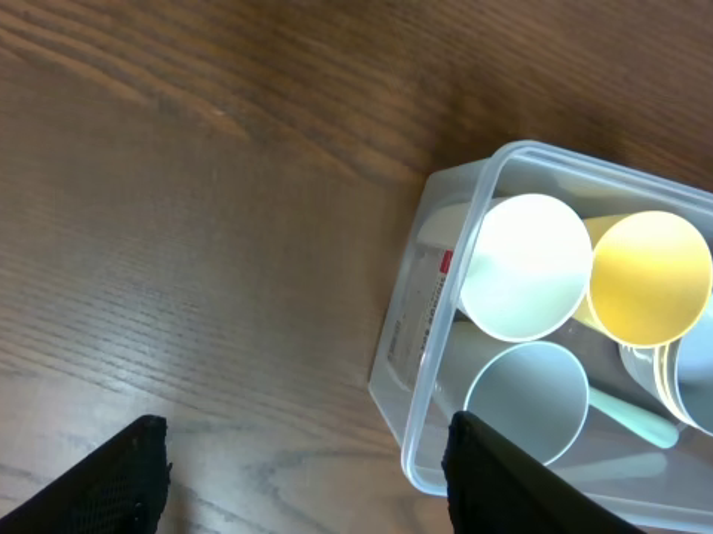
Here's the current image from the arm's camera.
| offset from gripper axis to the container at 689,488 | right 29 cm, then down 22 cm |
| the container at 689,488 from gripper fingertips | 40 cm |
